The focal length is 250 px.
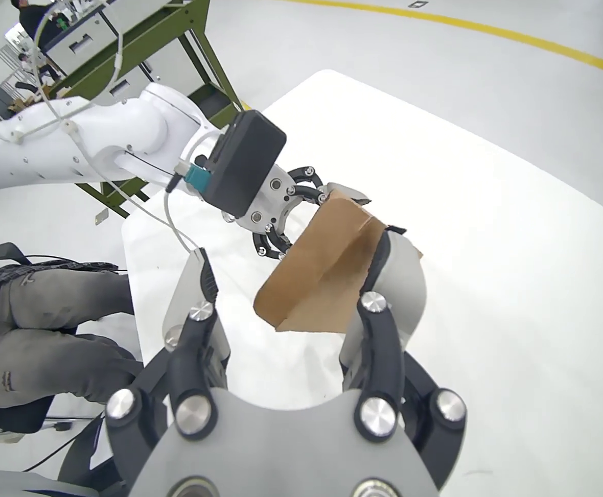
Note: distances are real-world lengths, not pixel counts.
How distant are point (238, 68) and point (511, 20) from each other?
213.5 centimetres

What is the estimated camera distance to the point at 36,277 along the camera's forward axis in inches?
24.60

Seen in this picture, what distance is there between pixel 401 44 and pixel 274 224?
2079 millimetres

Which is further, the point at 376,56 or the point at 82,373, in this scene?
the point at 376,56

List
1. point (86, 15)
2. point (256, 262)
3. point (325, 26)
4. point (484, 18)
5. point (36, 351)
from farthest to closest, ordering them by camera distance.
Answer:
point (325, 26) > point (484, 18) > point (86, 15) > point (36, 351) > point (256, 262)

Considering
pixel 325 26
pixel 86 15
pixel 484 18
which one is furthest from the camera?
pixel 325 26

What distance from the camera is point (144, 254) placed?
466 mm

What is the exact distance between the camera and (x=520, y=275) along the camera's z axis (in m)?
0.255

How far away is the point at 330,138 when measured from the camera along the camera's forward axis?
0.433 meters

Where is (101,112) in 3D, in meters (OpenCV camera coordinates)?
(-0.189, -0.128, 0.215)

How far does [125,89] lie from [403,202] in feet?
6.205

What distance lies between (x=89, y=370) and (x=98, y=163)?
581 mm

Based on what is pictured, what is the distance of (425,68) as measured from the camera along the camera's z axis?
1444 millimetres

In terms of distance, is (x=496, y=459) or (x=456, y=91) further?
(x=456, y=91)

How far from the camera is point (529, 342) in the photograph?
0.750ft

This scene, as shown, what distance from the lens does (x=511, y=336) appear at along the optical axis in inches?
9.28

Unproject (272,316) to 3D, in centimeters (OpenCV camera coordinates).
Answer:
(-1.8, 3.9, 13.9)

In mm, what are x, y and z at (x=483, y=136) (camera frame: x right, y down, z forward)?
(829, -513, 1107)

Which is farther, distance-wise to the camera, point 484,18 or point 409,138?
point 484,18

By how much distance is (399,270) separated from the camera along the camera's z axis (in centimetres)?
9.5

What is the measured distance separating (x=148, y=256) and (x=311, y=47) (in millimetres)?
2314

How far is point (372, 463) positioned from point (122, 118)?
297 millimetres

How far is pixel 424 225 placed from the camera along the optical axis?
12.28 inches
